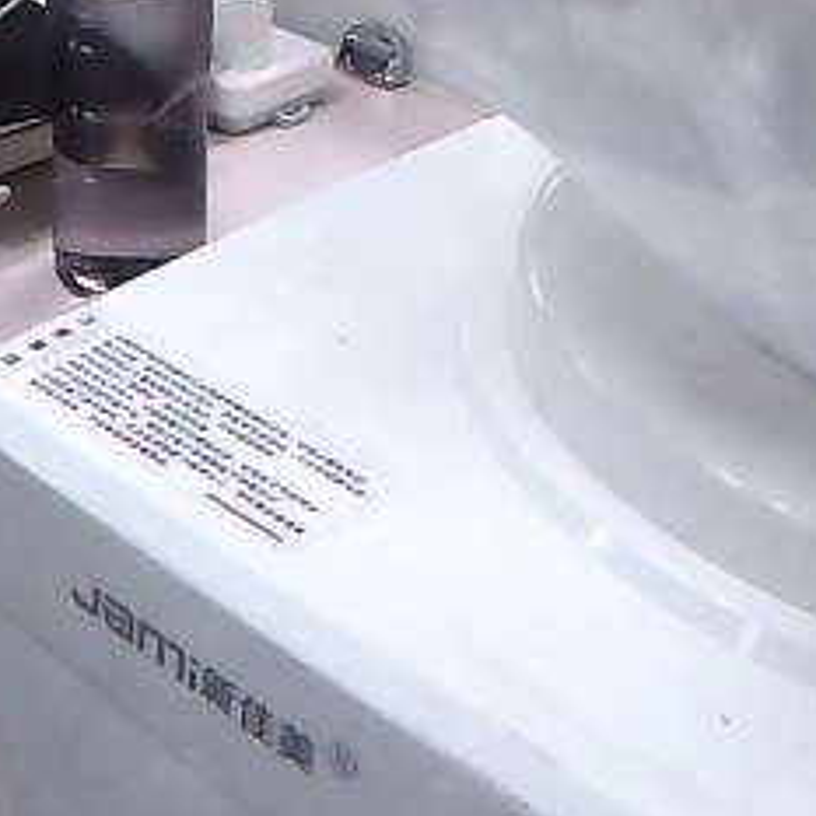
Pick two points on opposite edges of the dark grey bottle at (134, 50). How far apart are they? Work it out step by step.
Actual size ≈ 6.6 cm
Endpoints: (54, 50), (211, 50)
Size in the image = 211 − 54 = 157 px
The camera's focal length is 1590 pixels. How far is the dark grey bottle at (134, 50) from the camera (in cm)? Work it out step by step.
Distance from the camera = focal length × actual size / size in the image = 1590 × 6.6 / 157 = 66.8 cm
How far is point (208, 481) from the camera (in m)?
0.28
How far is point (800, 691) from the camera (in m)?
0.24
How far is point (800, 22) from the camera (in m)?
0.19
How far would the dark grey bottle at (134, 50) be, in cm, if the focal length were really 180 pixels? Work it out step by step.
Distance from the camera = focal length × actual size / size in the image = 180 × 6.6 / 157 = 7.6 cm
